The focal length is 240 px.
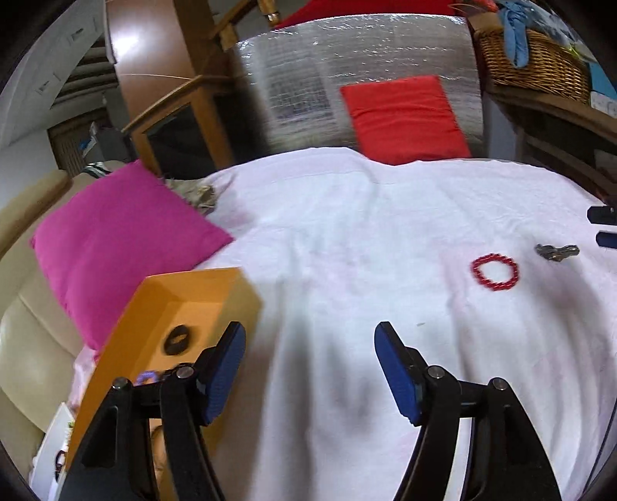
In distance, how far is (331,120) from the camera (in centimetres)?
83.0

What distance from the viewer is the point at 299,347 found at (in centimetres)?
22.6

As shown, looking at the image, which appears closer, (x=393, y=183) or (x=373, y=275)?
(x=373, y=275)

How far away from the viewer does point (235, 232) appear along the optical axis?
531 mm

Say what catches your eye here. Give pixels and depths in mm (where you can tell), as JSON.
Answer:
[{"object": "wicker basket", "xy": [536, 57]}, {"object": "red beaded bracelet", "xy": [494, 270]}, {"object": "orange box", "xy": [192, 293], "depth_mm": 308}, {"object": "silver padded panel", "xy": [308, 77], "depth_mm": 711}, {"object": "pink cushion", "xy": [123, 239], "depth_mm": 332}, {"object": "red cushion", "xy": [404, 120], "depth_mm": 639}]

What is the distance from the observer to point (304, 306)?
26.6cm

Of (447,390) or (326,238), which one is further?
(326,238)

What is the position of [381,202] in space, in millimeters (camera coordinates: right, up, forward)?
(137, 116, 415)

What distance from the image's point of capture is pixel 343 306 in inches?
10.10

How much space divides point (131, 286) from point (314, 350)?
12.90 inches

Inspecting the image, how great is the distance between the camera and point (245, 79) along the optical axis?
72.5cm

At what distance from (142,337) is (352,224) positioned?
38.3 centimetres

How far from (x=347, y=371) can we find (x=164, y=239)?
386mm

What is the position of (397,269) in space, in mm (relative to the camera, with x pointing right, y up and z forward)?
(109, -5, 275)

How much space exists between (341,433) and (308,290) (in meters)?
0.17

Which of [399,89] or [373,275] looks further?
[399,89]

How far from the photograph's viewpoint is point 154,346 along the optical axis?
27.8cm

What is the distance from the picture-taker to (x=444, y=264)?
0.829ft
